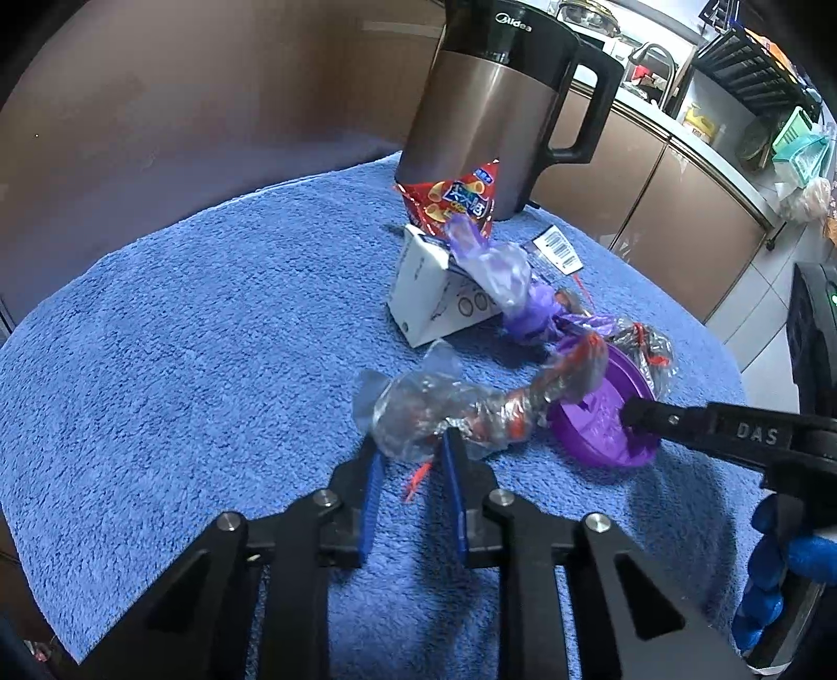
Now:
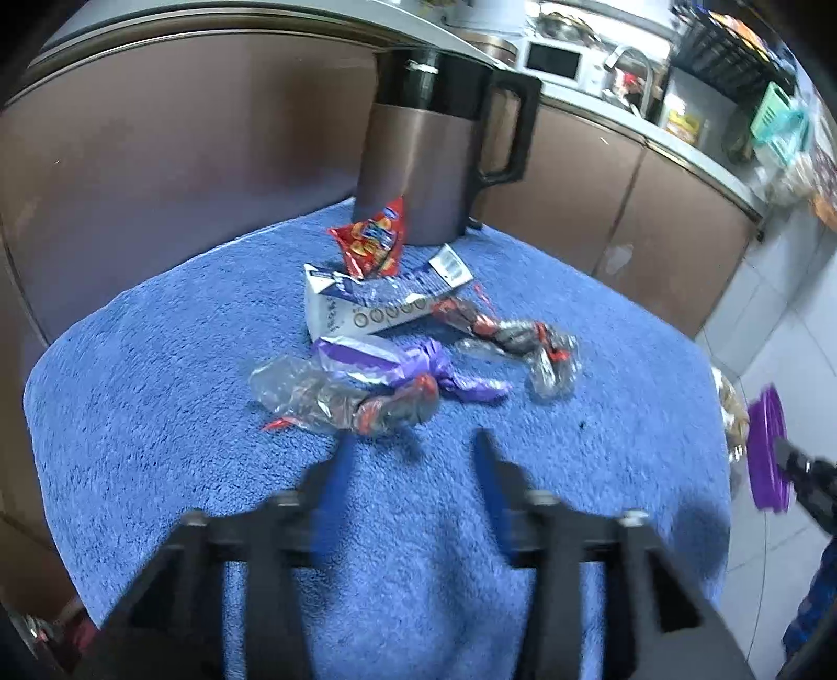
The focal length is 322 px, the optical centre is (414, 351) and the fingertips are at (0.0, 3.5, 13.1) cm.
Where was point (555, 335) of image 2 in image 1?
[653, 338]
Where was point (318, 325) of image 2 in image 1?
[424, 311]
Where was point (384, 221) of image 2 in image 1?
[477, 184]
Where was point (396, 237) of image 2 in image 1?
[489, 205]
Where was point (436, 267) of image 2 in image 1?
[542, 248]
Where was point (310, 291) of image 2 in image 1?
[430, 264]
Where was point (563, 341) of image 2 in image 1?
[661, 345]
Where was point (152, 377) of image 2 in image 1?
[157, 386]
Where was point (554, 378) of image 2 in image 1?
[653, 385]
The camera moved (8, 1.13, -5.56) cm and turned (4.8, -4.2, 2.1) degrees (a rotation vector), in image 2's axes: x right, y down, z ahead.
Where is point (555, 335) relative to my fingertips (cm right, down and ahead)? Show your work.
In image 1: (653, 338)
Lens distortion: too large to triangulate
Depth by eye ≈ 23.0 cm
Right of the camera ≈ 10.9 cm
Down from the camera ≈ -1.2 cm
Offset = (right, down, depth) - fingertips = (10.9, -1.2, 23.0) - (0.0, 3.5, 13.1) = (10.9, -4.7, 9.9) cm
Would closing now pinch that exact spot? no
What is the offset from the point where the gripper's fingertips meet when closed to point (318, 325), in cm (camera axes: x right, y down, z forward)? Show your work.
In image 1: (424, 311)
Lens distortion: small
With the camera's turn undone = (424, 311) rotated by (-4.8, 4.2, -2.1) degrees = (447, 337)
Shift in x = 447 - 318 = 129 px
Pixels from centre = 447 - 414 = 33 px
Depth = (focal length · move right - pixels from centre · move ahead) / shift = (322 · 8 - 33 · (-5.56)) / 129 = (2576 - (-183.48)) / 129 = 2759.48 / 129 = 21.4 cm
Right of the camera ≈ -6.6 cm
Down from the camera ≈ -1.8 cm
Offset = (right, down, depth) - fingertips = (-6.6, -1.8, 21.4) - (0.0, 3.5, 13.1) = (-6.6, -5.3, 8.3) cm
Would closing now pinch that exact spot? no
